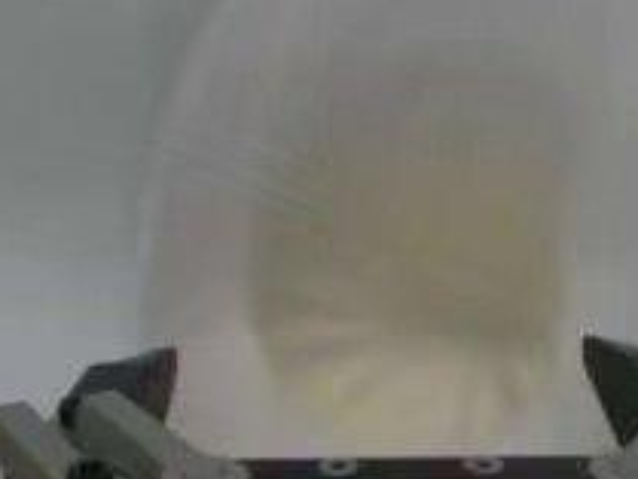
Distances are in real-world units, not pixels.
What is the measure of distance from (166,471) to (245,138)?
0.103m

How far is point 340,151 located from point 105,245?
6.5 centimetres

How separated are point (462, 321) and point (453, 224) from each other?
2.6 cm

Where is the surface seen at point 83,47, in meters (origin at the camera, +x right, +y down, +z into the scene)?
(-0.059, -0.048, 0.250)

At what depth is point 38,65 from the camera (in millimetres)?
250

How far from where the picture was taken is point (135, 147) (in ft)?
0.842

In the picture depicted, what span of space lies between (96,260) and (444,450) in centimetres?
10.5

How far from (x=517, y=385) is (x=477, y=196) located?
0.053 metres

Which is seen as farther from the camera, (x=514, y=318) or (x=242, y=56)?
(x=514, y=318)

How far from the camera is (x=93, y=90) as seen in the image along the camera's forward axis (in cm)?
25.3

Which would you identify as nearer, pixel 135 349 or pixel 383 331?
pixel 135 349

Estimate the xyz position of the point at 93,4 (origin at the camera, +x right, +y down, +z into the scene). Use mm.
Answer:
(-57, -59, 249)

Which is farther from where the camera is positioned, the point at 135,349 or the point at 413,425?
the point at 413,425

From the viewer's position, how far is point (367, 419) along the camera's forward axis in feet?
0.886

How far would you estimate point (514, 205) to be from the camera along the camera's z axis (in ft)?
0.870

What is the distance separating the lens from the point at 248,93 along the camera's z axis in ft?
0.792

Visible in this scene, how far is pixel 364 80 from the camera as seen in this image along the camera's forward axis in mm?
251

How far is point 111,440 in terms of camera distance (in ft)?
0.577

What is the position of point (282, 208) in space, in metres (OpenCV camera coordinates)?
(-0.009, -0.008, 0.253)

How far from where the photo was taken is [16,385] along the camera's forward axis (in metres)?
0.265

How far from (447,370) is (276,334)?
47 millimetres
